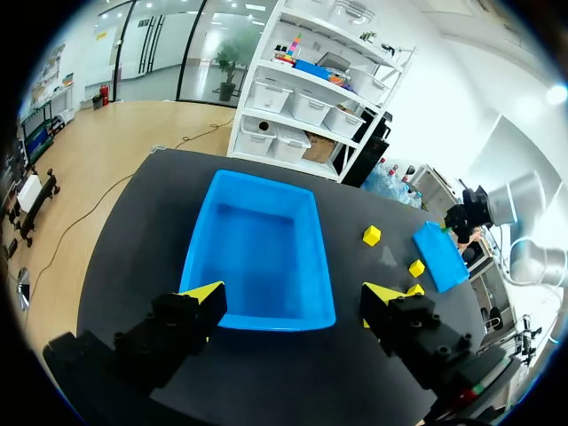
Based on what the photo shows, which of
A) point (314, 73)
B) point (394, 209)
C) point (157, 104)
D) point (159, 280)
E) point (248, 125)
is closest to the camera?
point (159, 280)

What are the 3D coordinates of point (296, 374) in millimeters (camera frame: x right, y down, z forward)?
(5, 208, 183)

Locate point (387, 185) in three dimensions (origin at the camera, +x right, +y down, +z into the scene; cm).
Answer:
(100.0, -33.9, 178.1)

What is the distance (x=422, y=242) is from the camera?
485 millimetres

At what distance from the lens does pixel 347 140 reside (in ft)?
5.057

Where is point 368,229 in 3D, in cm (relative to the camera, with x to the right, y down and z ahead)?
(17.9, 2.9, 41.6)

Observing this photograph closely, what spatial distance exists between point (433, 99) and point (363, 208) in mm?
2703

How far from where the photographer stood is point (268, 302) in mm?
241

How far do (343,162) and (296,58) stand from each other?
45.78 inches

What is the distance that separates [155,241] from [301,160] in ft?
5.573

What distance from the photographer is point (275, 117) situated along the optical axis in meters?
1.304

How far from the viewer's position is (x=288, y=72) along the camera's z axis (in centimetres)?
104.4

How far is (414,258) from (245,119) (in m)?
1.563

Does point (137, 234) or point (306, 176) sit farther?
point (306, 176)

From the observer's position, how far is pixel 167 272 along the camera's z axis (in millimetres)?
210

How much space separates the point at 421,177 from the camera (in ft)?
8.125

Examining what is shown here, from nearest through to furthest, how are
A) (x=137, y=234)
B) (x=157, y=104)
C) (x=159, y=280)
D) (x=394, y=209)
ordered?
(x=159, y=280), (x=137, y=234), (x=394, y=209), (x=157, y=104)

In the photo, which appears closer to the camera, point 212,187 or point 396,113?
point 212,187

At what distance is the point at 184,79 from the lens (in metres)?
2.021

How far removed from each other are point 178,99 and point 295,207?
3.317m

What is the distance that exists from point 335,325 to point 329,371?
7.8cm

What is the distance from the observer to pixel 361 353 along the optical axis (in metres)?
0.227

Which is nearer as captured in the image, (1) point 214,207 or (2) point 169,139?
(1) point 214,207
